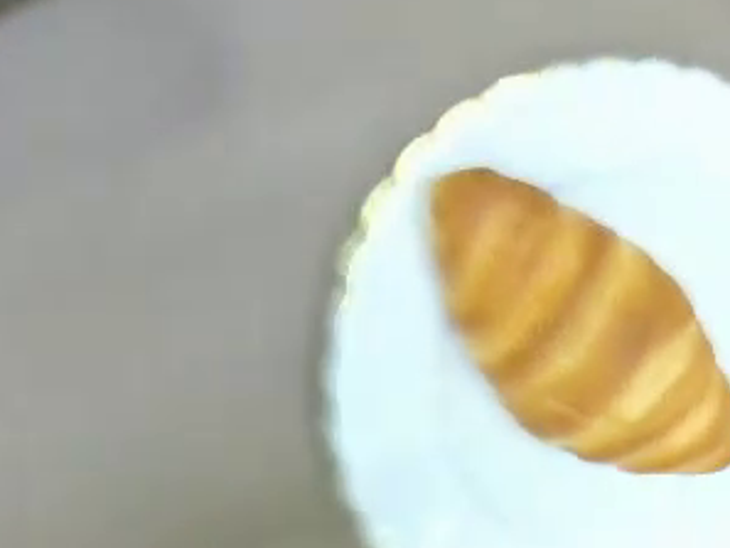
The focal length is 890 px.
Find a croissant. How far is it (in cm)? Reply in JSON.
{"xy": [586, 337], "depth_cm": 26.7}
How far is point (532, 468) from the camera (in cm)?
31.2
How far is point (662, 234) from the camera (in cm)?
31.0
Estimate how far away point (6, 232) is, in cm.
26.7
